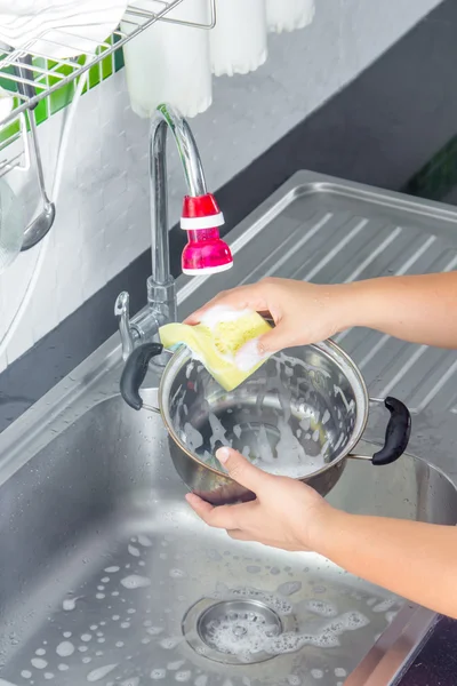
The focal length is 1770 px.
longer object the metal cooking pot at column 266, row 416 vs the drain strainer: The metal cooking pot
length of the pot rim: 0.7 feet
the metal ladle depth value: 5.8 feet
